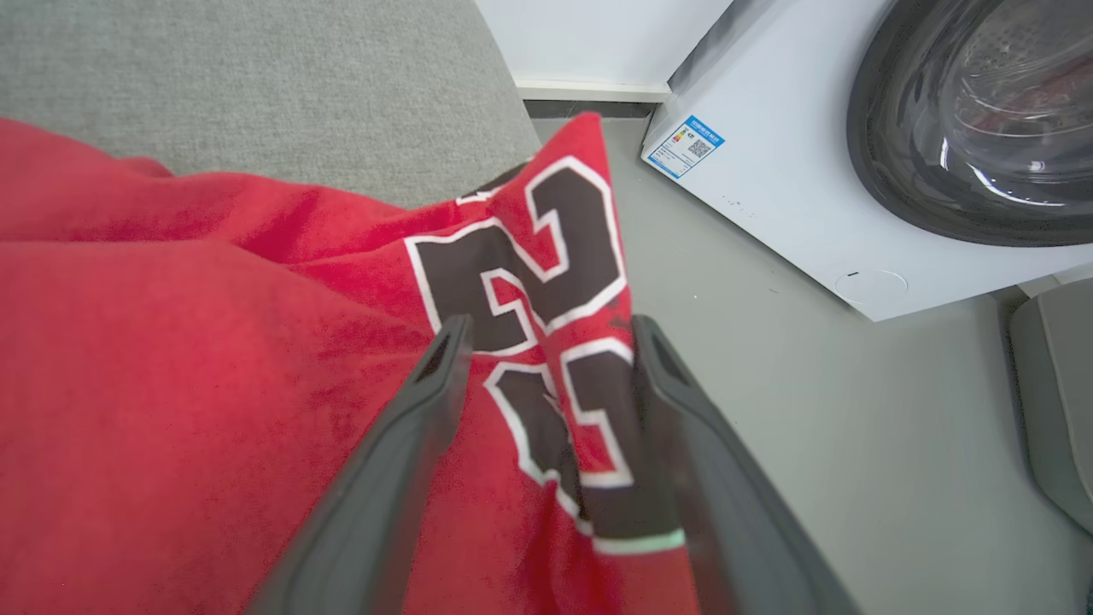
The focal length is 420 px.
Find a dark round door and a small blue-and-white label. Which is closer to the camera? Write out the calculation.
Dark round door: pixel (982, 120), depth ≈ 46.0 cm
Small blue-and-white label: pixel (685, 146), depth ≈ 72.6 cm
Compare the depths: 46.0 < 72.6
Closer to the camera: dark round door
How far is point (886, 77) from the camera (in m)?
0.499
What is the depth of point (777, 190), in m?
0.731
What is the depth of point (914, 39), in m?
0.459
